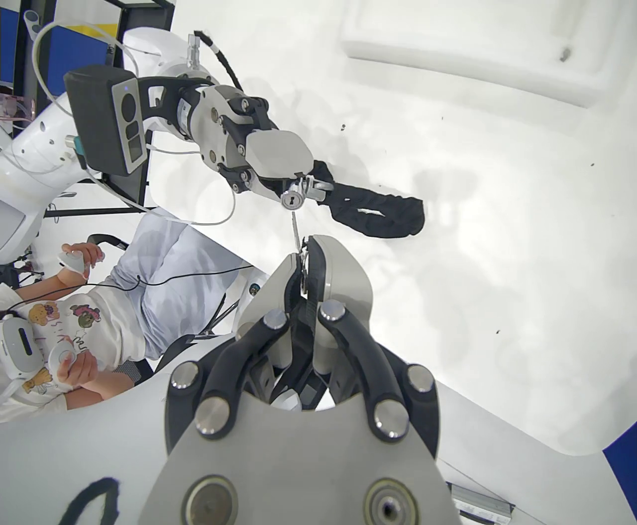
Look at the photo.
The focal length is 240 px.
The surface at (212,215) — depth, in centimetres? approx. 52.1 cm
From the surface at (181,164), how far is the surface at (401,437), in centimetres? approx. 62.6 cm
Depth-wise, how much farther is the surface at (181,164) than the surface at (401,437), in centimetres? approx. 48.4 cm
how much farther is the surface at (187,276) compared to the surface at (329,118)
Report lengths in centimetres. approx. 36.9 cm
What distance separates the surface at (201,82) from the camera, in centimetres? approx. 23.4 cm
What's the z-distance of the surface at (488,114) from the camera, in centimetres? approx. 27.4 cm
